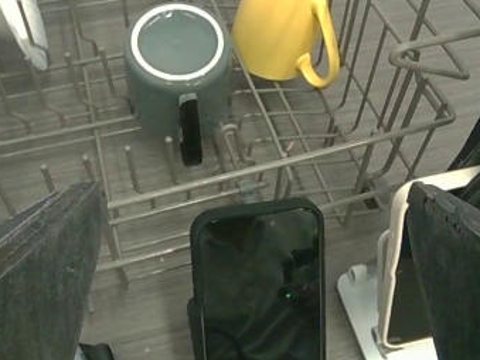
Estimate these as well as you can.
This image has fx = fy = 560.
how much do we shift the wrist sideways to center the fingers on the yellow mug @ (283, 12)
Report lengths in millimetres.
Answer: right: 20 mm
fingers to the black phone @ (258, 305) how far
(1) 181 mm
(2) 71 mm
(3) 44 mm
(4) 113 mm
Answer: 1
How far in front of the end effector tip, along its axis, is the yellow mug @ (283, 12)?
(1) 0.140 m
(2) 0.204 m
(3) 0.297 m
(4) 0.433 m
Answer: 3
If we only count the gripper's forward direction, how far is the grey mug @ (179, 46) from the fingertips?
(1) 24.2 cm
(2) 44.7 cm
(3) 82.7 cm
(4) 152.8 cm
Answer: 1
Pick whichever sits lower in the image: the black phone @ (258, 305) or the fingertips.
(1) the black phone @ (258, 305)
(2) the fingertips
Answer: 1
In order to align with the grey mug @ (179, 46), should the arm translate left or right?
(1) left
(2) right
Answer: 1
